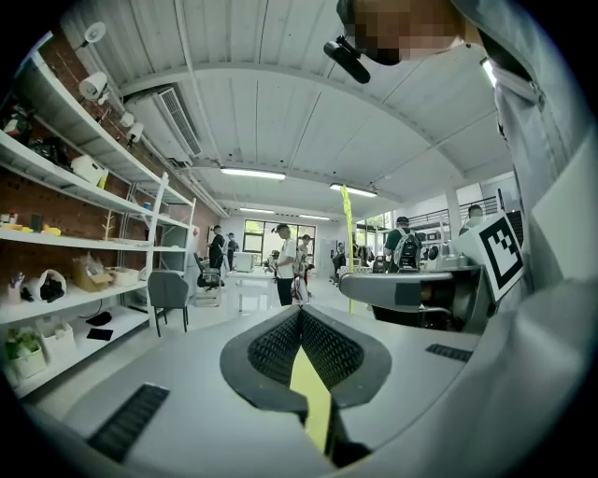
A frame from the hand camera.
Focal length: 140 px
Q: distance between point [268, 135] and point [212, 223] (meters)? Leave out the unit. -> 4.54
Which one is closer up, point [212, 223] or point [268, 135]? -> point [268, 135]
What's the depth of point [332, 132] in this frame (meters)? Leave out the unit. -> 1.95
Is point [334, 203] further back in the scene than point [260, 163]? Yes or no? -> Yes.
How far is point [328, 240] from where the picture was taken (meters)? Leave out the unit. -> 5.40
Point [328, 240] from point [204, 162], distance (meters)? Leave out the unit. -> 4.65
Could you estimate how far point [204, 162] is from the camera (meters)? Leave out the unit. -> 2.59
